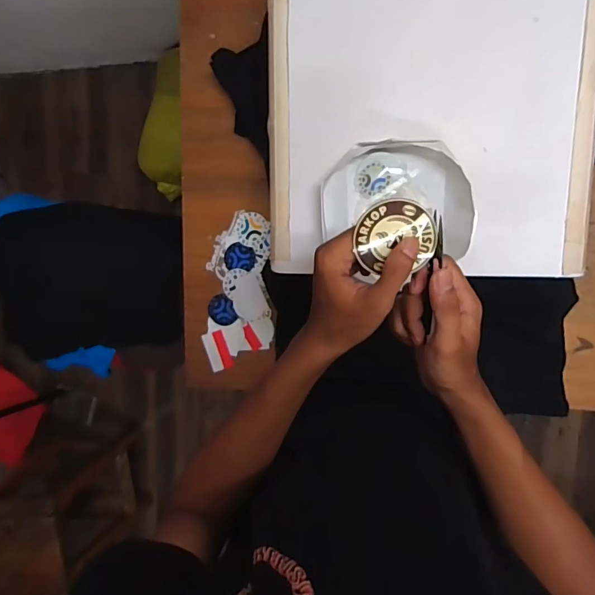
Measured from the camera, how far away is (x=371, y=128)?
53.3 centimetres

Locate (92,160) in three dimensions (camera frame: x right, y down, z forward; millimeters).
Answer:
(-826, -552, 1675)

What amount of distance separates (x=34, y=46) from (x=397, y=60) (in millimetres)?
1713

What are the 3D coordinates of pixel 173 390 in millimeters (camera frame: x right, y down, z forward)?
(-502, 374, 1691)

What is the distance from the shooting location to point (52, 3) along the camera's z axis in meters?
1.462

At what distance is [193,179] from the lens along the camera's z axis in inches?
28.75

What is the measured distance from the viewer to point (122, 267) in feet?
5.606

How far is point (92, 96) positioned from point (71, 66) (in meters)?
0.190

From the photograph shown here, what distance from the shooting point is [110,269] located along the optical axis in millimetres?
1652

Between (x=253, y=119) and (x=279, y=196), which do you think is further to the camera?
(x=253, y=119)

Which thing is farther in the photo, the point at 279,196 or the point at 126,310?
the point at 126,310

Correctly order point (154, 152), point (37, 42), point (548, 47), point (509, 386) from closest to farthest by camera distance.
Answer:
point (548, 47) < point (509, 386) < point (154, 152) < point (37, 42)

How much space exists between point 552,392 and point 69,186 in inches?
69.56

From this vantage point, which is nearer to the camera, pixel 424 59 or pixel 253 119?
pixel 424 59

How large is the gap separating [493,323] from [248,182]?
481 millimetres

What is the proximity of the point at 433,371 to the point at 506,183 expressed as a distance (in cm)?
29.3

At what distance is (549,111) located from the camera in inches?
19.82

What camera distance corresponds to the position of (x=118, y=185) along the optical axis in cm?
168.6

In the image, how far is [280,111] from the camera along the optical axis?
55.4 centimetres

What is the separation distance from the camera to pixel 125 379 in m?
1.628

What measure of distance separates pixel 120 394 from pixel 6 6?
145.5 centimetres

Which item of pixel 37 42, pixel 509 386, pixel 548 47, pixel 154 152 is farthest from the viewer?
pixel 37 42

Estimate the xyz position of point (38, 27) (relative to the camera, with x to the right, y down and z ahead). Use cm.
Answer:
(-96.4, -100.5, 154.4)
